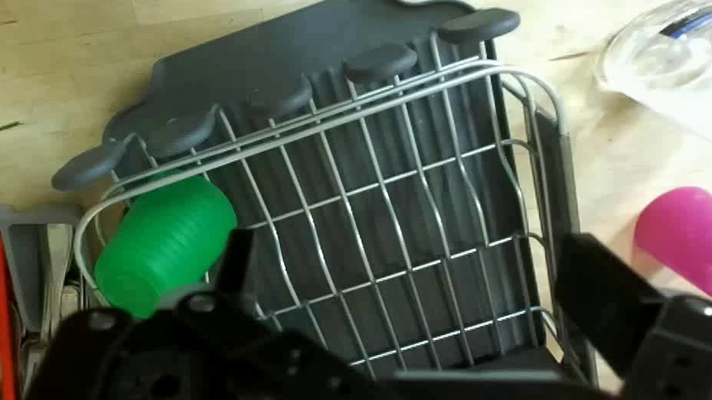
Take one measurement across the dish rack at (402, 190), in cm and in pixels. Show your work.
True size ~ 31.8 cm
Edges: (57, 174), (572, 185)
Apparent size = sqrt((572 - 57)**2 + (185 - 174)**2) = 515 px
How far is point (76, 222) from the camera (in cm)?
44.1
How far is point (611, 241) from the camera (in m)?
0.53
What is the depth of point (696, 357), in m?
0.09
